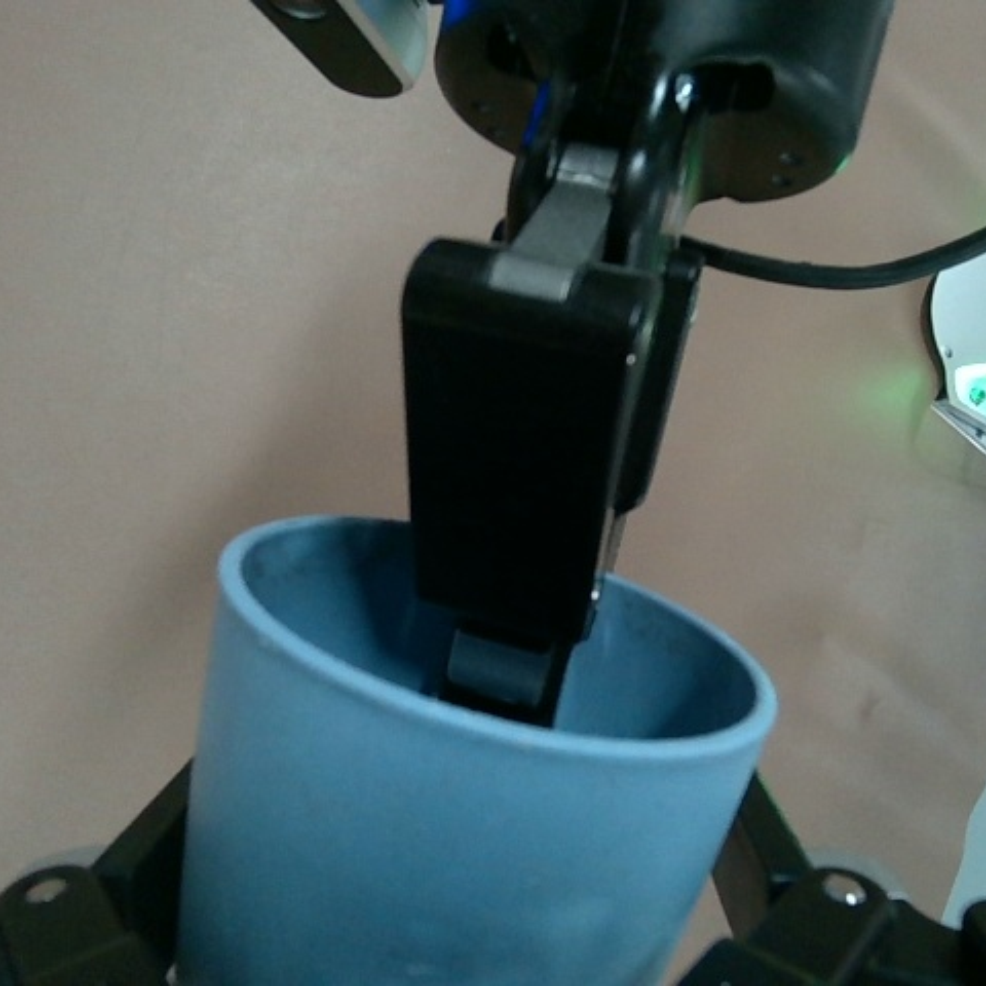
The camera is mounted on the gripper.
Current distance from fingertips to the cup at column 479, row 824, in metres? ~0.071 m
